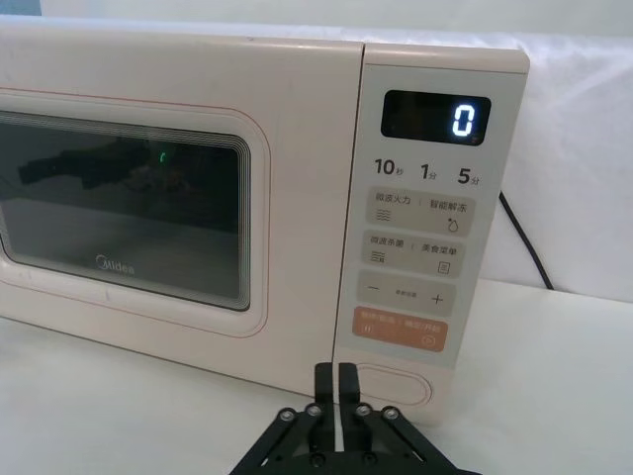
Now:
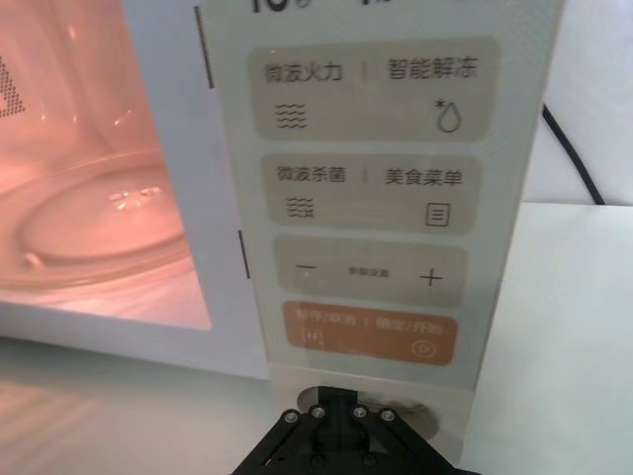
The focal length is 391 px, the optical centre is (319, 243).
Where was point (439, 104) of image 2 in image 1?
[449, 220]
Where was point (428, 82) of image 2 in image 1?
[446, 211]
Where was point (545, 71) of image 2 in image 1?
[492, 214]
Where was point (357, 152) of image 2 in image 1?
[410, 235]
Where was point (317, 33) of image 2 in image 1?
[403, 185]
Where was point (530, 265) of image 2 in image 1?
[495, 324]
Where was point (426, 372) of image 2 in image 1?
[428, 356]
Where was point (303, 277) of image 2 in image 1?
[370, 293]
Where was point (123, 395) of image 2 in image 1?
[210, 373]
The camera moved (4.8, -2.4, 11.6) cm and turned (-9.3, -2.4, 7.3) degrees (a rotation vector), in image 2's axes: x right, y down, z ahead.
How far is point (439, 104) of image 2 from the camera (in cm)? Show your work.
In image 1: (449, 220)
Lens distortion: small
Without the rotation = (449, 220) rotated by (9.3, 2.4, -7.3) degrees = (463, 136)
Parallax in y = 136 − 104 = 32 px
Pixels from centre = 136 − 243 = -107 px
Depth = (focal length × move down − pixels from centre × move ahead) ÷ parallax = (391 × (-2.4) − (-107) × 11.6) ÷ 32 = (-938.4 − (-1241.2)) ÷ 32 = 302.8 ÷ 32 = 9.5 cm
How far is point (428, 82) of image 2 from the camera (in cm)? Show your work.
In image 1: (446, 211)
Lens distortion: small
Without the rotation = (446, 211) rotated by (9.3, 2.4, -7.3) degrees = (459, 127)
Parallax in y = 127 − 82 = 45 px
Pixels from centre = 127 − 243 = -116 px
Depth = (focal length × move down − pixels from centre × move ahead) ÷ parallax = (391 × (-2.4) − (-116) × 11.6) ÷ 45 = (-938.4 − (-1345.6)) ÷ 45 = 407.2 ÷ 45 = 9.0 cm
